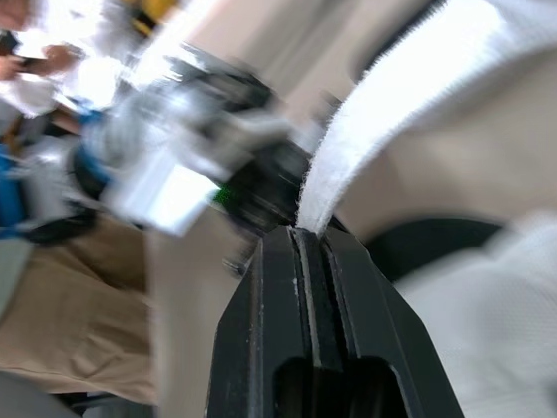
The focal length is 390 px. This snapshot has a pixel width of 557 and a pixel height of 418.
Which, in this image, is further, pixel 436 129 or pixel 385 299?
pixel 436 129

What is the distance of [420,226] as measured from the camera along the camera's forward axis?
23.0 centimetres

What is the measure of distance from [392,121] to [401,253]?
16.5cm

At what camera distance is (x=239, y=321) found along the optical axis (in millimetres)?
64

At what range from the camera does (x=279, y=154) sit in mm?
185

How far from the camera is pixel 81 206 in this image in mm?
337

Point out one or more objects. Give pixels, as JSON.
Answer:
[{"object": "person", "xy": [10, 18]}]

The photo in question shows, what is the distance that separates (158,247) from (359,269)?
34.6 cm

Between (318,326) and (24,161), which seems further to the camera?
(24,161)

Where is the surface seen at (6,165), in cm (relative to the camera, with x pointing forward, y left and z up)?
(32.3, 22.9, 3.7)

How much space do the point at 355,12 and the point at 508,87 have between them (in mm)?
182

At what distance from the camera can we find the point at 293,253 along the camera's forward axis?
75mm

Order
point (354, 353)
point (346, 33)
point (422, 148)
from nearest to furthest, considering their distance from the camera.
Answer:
1. point (354, 353)
2. point (422, 148)
3. point (346, 33)

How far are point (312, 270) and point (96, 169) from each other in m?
0.285

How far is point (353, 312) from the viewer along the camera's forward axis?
0.206 feet

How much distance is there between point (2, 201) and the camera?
30.9 centimetres

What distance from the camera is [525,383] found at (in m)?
0.164

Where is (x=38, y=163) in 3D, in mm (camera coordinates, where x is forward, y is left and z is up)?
(335, 208, 39)
